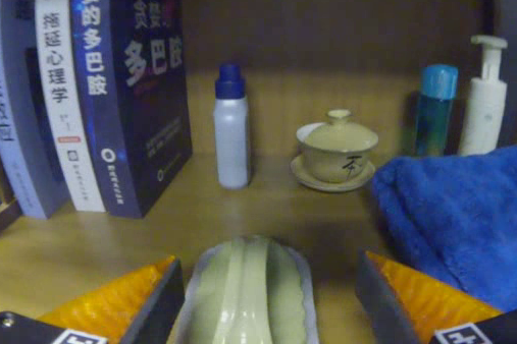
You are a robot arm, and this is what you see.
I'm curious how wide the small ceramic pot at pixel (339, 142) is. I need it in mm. Approx. 75 mm
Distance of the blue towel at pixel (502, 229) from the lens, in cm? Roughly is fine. Approx. 17 cm
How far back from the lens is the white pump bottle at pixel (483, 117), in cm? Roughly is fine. Approx. 31 cm
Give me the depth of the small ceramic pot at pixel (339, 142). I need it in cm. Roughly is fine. Approx. 30 cm
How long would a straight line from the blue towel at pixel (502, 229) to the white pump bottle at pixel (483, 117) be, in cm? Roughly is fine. Approx. 19 cm
